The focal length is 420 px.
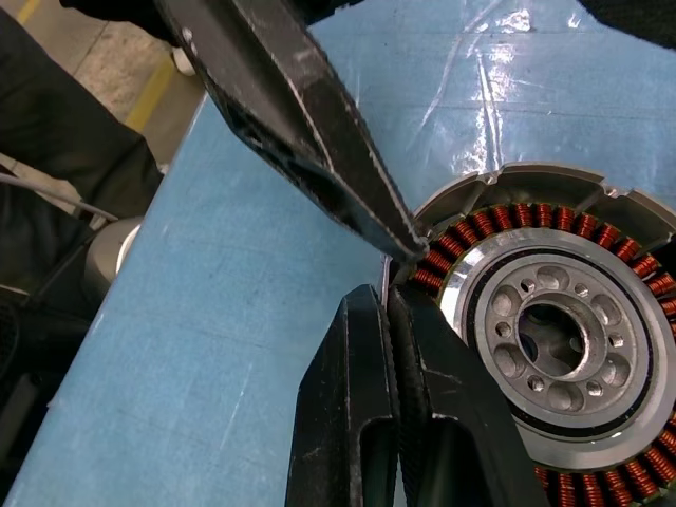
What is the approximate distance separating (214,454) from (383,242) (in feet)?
0.413

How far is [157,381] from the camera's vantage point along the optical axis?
17.4 centimetres

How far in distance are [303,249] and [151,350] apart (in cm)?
8.0

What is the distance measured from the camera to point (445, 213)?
12.3 cm

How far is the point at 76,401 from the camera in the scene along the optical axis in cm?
18.0

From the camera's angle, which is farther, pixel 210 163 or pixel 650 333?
pixel 210 163

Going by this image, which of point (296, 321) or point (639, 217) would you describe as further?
point (296, 321)

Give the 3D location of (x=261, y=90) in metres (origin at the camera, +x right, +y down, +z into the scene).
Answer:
(-0.013, -0.028, 0.071)

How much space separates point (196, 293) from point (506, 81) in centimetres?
17.0

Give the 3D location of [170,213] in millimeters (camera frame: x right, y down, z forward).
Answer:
(-83, -21, 208)

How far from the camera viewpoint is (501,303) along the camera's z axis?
0.347 feet

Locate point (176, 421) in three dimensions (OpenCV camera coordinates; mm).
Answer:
(-63, 67, 165)

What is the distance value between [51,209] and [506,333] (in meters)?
0.764

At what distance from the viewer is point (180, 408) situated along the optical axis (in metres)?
0.167

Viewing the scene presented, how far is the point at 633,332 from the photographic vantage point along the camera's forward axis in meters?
0.099

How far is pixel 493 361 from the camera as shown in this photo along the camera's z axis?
96 millimetres

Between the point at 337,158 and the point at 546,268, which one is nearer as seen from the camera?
the point at 337,158

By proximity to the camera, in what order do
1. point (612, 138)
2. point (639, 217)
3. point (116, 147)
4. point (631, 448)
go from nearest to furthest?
1. point (631, 448)
2. point (639, 217)
3. point (612, 138)
4. point (116, 147)

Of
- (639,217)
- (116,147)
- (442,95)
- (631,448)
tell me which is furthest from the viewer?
(116,147)

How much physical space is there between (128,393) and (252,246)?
0.082 meters

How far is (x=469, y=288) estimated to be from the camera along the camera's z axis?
0.105m

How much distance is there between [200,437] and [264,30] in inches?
5.84

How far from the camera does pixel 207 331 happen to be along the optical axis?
0.177 metres
